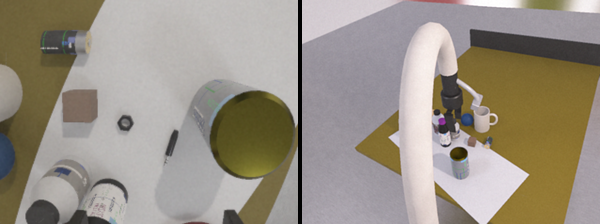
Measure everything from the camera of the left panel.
what depth is the spot at pixel (141, 75) at
A. 0.506 m B. 0.294 m C. 0.872 m D. 1.502 m
B
Is the block near (80, 106) nearer the camera than the can near (243, 128) is?
A. Yes B. No
B
Compute the depth of the plug near (171, 146) in camera coordinates.
A. 0.656 m B. 0.299 m C. 0.443 m
B
depth from camera for the spot at pixel (290, 21)
A. 0.461 m B. 0.774 m C. 0.274 m
C
